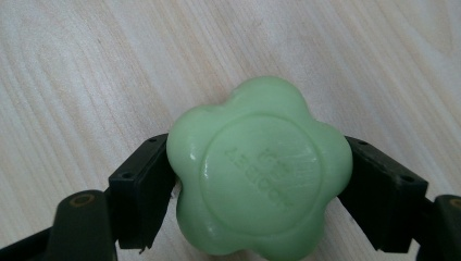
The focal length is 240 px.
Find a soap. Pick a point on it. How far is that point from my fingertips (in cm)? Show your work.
Where the fingertips would meet: at (248, 144), depth ≈ 11.2 cm
Soap: at (260, 160), depth ≈ 6.5 cm
Ahead = object depth - fingertip depth = 6.5 - 11.2 = -4.7 cm
Right of the fingertips ≈ -0.1 cm
Down from the fingertips ≈ 0.2 cm
Distance = sqrt(ahead^2 + right^2 + down^2) = sqrt((-4.7)^2 + (-0.1)^2 + 0.2^2) = 4.7 cm
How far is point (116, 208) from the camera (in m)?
0.065
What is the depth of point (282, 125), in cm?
6.5
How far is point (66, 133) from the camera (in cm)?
10.8
